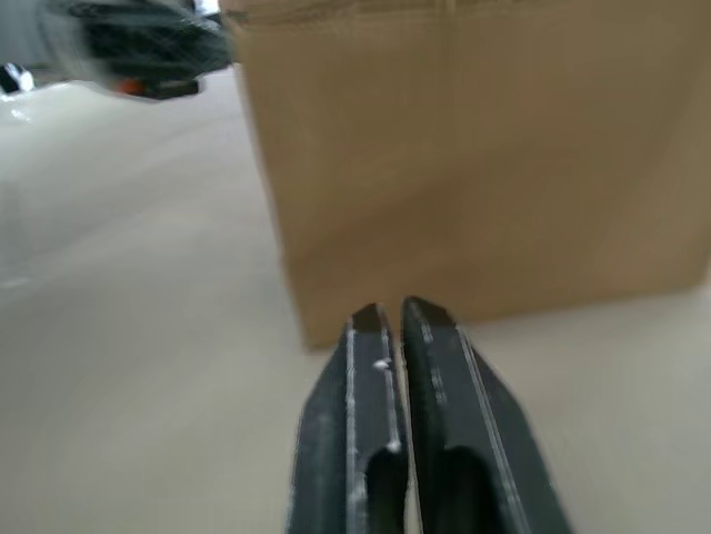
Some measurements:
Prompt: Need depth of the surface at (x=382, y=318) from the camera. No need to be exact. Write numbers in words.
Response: eight centimetres

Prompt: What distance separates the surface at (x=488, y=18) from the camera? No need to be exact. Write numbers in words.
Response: twelve centimetres

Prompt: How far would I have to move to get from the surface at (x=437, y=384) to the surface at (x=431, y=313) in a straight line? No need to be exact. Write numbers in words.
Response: two centimetres

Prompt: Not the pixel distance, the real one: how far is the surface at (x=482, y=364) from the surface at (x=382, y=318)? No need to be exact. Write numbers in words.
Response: two centimetres

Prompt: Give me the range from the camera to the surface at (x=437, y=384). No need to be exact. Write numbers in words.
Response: seven centimetres

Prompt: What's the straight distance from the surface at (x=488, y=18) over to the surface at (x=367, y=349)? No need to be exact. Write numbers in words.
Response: ten centimetres

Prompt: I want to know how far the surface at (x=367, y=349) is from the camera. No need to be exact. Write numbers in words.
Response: seven centimetres

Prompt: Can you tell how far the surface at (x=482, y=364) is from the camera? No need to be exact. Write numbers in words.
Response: seven centimetres

